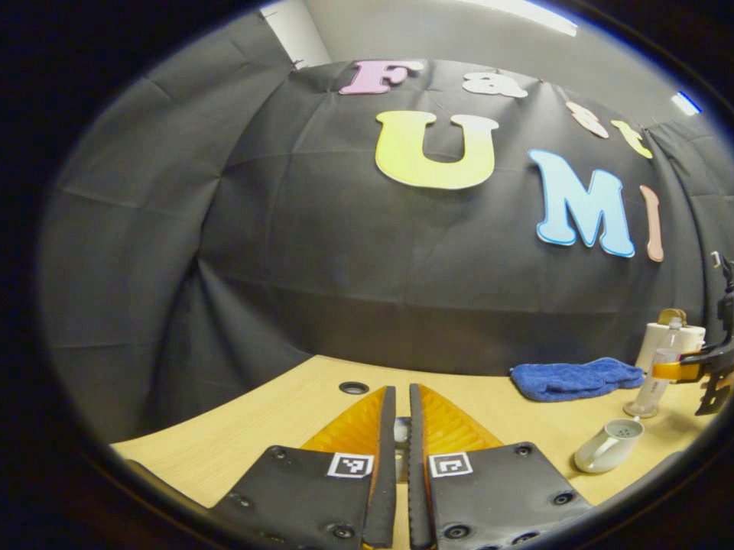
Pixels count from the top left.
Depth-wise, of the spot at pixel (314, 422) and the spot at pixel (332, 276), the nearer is the spot at pixel (314, 422).
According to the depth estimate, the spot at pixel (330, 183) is 617 millimeters from the camera.
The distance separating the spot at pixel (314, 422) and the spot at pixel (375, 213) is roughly 532 millimeters.
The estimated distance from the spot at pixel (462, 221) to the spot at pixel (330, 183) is 368 millimeters.
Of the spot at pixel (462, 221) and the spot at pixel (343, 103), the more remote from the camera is the spot at pixel (343, 103).
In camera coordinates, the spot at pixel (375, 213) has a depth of 600 millimeters.
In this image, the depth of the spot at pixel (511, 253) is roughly 531 millimeters.
